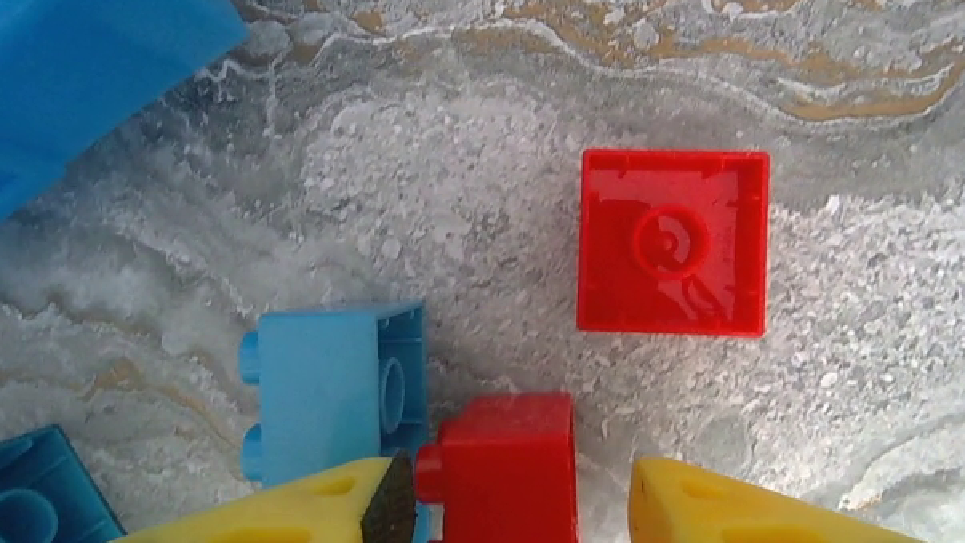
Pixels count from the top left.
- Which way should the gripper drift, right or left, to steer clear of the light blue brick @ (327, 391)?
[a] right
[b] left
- [a] right
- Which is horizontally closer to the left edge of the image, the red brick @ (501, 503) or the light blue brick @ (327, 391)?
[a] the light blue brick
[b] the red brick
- [a] the light blue brick
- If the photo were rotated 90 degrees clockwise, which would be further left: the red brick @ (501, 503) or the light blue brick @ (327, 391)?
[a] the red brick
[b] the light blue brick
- [a] the red brick
